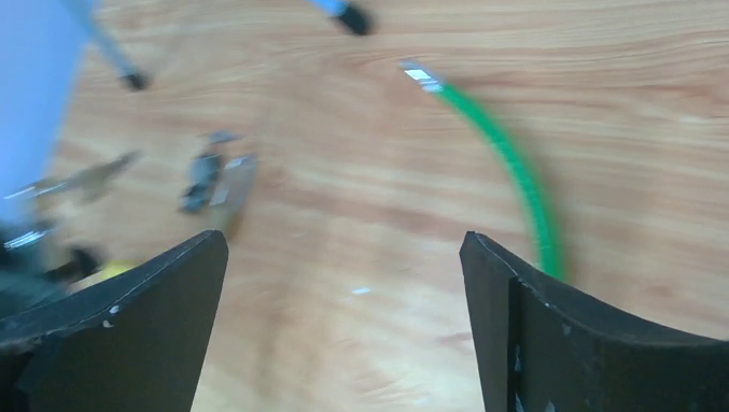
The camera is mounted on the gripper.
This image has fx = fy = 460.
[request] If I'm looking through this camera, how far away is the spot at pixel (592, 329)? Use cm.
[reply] 7.0cm.
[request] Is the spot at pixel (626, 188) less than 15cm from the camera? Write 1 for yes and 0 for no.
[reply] 0
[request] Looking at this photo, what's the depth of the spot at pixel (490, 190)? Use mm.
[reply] 285mm.
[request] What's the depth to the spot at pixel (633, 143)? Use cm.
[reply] 24.8cm.
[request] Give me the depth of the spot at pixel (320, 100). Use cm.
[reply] 36.9cm.
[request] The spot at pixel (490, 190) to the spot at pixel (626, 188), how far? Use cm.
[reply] 7.3cm.
